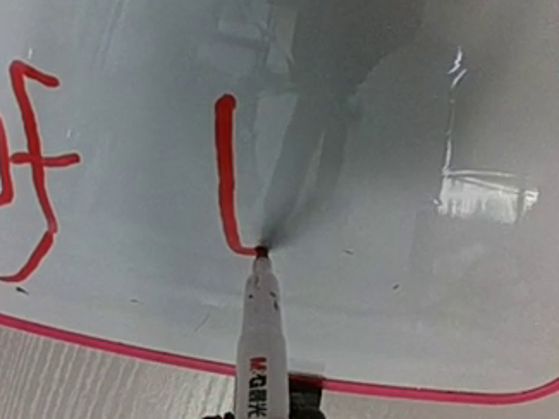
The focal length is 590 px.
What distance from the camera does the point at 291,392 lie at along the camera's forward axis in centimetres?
19.8

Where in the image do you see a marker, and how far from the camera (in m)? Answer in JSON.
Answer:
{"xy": [262, 354], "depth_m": 0.122}

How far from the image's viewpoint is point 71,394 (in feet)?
0.757

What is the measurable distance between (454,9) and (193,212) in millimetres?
81

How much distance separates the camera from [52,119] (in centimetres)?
13.5

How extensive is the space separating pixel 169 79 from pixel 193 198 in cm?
3.4

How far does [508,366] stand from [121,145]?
0.452 ft

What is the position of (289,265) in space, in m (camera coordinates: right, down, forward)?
(0.003, 0.015, 0.158)

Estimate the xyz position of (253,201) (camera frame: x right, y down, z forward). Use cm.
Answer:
(-0.6, -0.2, 14.4)

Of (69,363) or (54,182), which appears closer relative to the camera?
(54,182)

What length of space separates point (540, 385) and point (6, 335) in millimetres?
210

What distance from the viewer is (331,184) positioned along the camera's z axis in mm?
136

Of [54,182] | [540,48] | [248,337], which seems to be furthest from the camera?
[54,182]

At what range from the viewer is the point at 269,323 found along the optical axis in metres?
0.131

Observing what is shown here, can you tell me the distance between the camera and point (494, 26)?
0.339ft

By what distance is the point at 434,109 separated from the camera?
11.9 cm

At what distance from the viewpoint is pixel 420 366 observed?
184 mm

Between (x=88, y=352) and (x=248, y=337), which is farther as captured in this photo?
(x=88, y=352)
